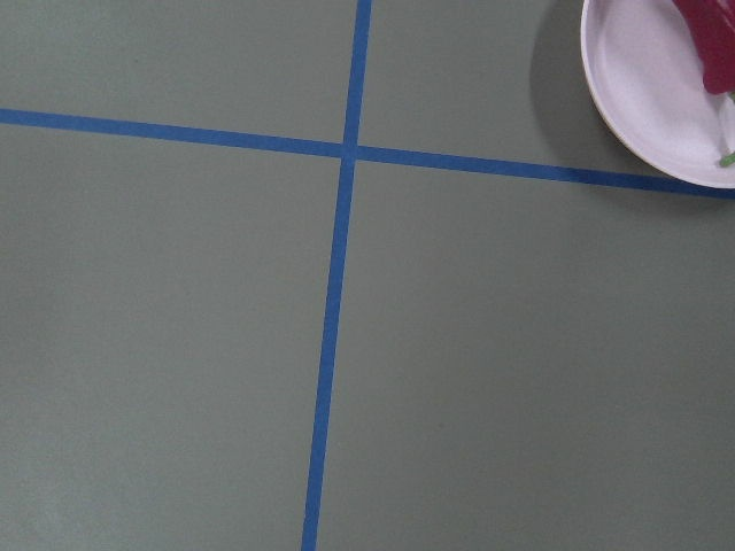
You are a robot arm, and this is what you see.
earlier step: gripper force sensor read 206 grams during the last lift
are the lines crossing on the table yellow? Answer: no, they're blue
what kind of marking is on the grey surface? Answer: it has straight blue lines that cross each other like a grid.
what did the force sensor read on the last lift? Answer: it read 206 grams.
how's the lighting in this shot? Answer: pretty dim
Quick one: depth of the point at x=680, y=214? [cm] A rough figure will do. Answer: approximately 39 cm
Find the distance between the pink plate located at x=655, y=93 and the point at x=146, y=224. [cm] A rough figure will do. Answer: approximately 38 cm
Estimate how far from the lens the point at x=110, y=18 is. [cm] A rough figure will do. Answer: approximately 38 cm
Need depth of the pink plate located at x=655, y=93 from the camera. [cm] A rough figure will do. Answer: approximately 39 cm
